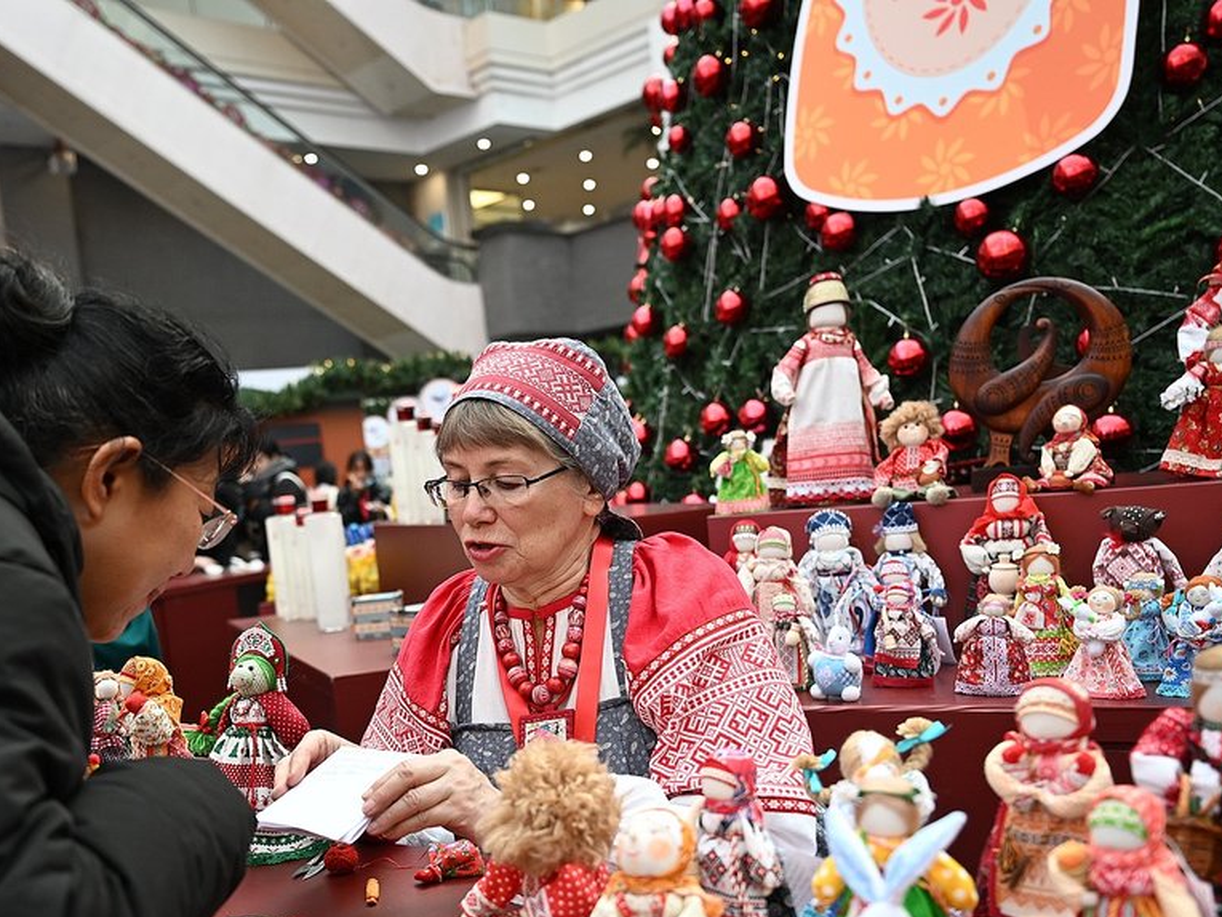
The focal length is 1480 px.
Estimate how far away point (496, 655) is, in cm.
146.7
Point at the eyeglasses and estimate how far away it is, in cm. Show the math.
Location: (487, 488)
Opposite edges: (427, 496), (570, 469)
Span in pixels = sqrt((570 - 427)^2 + (496 - 469)^2) = 146 px
True span ≈ 13.6 cm
Depth = focal length * true span / span in pixels = 1480 * 13.6 / 146 = 137.9 cm
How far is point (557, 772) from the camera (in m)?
1.06
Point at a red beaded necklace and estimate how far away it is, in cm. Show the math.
Location: (523, 661)
Opposite edges: (496, 588), (560, 701)
Span in pixels = sqrt((560 - 496)^2 + (701 - 588)^2) = 130 px
True span ≈ 12.5 cm
Depth = focal length * true span / span in pixels = 1480 * 12.5 / 130 = 142.3 cm
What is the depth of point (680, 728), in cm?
131.2
